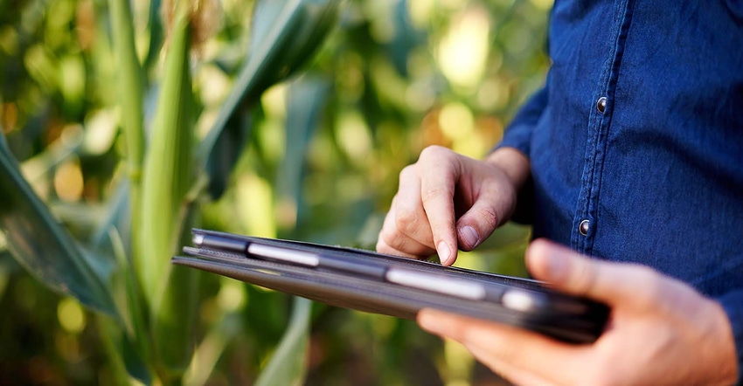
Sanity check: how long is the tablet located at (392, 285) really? Probably 22.5cm.
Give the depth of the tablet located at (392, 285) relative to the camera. Its depth is about 47.6cm.
